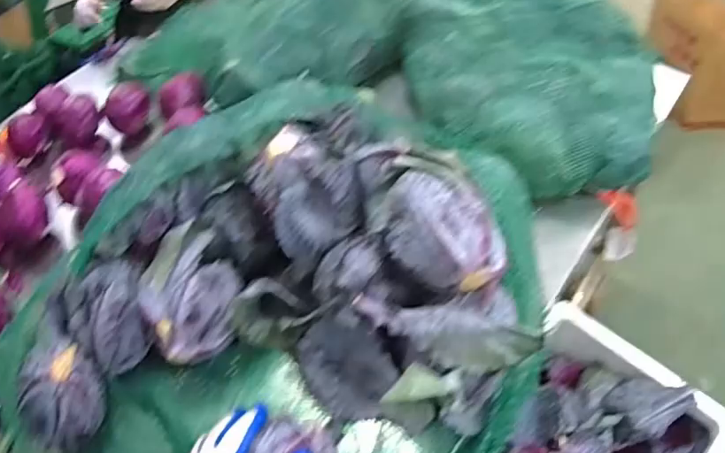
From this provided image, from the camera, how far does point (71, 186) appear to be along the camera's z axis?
0.838m

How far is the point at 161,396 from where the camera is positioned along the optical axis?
1.972 feet

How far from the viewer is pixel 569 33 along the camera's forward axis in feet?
3.142

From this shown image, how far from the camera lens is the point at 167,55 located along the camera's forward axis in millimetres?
1097

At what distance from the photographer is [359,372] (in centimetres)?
61.0

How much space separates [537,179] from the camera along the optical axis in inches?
29.88

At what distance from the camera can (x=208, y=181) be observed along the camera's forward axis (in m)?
0.761

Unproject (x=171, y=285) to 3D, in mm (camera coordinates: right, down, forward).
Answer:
(-229, 66, 612)

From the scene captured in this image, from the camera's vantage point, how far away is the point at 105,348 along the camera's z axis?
24.07 inches

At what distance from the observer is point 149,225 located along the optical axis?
0.711 m
